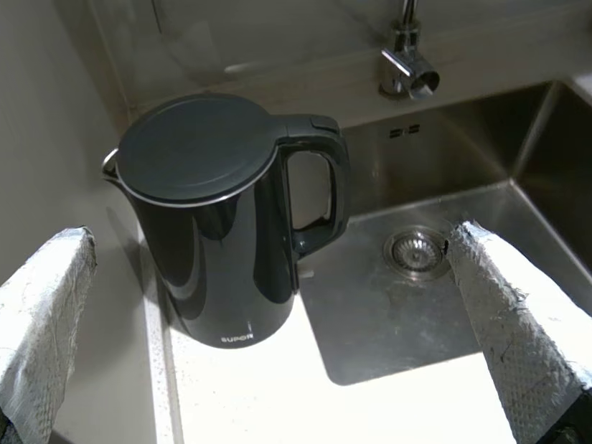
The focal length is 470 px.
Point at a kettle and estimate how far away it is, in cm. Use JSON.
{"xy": [196, 163], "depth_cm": 34.7}
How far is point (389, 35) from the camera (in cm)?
68.2
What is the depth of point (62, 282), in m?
0.095
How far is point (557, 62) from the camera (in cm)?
71.8
